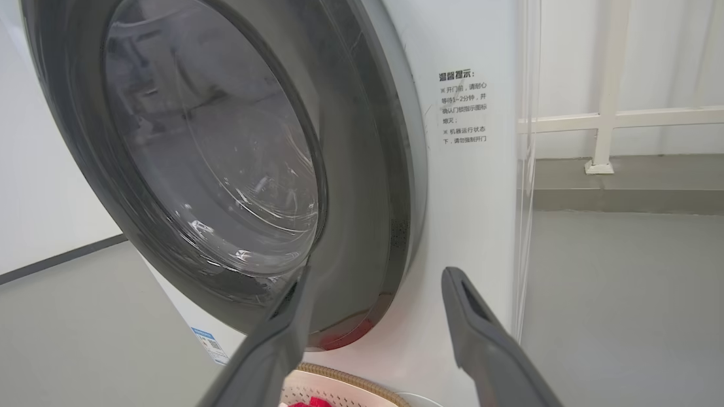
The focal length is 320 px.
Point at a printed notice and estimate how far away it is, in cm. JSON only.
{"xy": [463, 89], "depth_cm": 20.8}
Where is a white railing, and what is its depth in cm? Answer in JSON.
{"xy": [611, 118], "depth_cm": 87.9}
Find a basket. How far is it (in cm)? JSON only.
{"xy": [361, 400], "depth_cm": 44.8}
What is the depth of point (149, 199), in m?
0.44
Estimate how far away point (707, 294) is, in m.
0.61
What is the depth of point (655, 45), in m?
0.84
